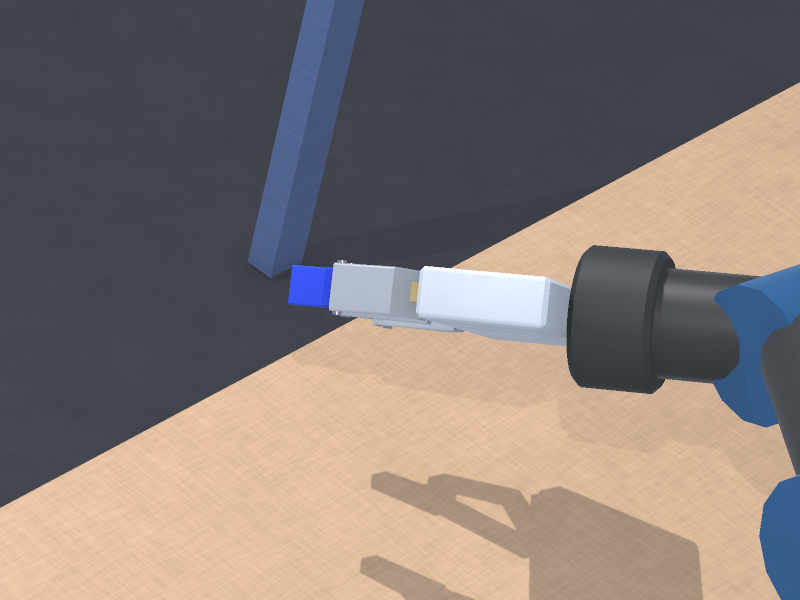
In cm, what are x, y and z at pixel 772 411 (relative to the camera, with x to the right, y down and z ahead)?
(17.4, 5.2, 160.6)

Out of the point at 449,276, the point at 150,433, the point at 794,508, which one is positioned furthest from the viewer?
the point at 150,433

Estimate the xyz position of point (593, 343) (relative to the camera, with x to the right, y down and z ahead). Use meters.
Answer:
(0.091, 0.021, 1.625)

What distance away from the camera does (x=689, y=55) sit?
3.811 metres

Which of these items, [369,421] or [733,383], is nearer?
[733,383]

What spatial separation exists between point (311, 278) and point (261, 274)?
167.5 centimetres

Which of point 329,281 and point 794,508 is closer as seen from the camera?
point 794,508

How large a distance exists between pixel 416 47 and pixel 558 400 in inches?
75.38

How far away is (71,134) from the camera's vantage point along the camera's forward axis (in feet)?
11.323

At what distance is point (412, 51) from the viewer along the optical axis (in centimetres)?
370.1

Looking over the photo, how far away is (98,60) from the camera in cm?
356.4

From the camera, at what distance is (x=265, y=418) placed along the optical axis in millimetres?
1761

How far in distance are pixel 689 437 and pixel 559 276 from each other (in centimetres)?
14.0

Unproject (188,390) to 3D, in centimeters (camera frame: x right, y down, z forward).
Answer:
(-19.5, 8.3, 317.2)

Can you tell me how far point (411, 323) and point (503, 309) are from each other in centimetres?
12.2

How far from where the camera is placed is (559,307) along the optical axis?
5.290 ft

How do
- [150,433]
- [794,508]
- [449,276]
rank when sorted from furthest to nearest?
1. [150,433]
2. [449,276]
3. [794,508]

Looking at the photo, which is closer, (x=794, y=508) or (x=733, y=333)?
(x=794, y=508)

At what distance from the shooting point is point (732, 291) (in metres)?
1.608

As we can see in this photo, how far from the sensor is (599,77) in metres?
3.737

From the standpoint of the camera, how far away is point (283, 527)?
1698 mm

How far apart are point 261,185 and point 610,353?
184.6 centimetres

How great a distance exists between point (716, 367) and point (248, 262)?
5.736 ft
